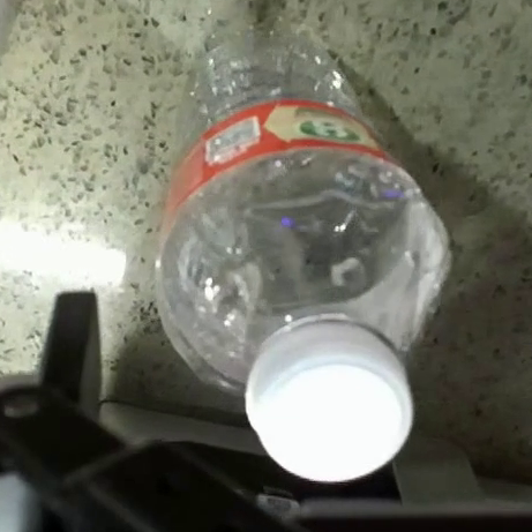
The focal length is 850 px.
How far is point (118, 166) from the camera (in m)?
0.354
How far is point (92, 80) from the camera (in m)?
0.338
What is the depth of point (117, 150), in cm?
35.1
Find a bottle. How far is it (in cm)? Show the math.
Position in the image: (301, 262)
Endpoints: (161, 224), (439, 289)
Size in the image = sqrt((439 - 161)**2 + (289 - 224)**2) = 285 px
Real size ~ 7.0 cm
Distance = focal length * real size / size in the image = 850 * 7.0 / 285 = 20.9 cm
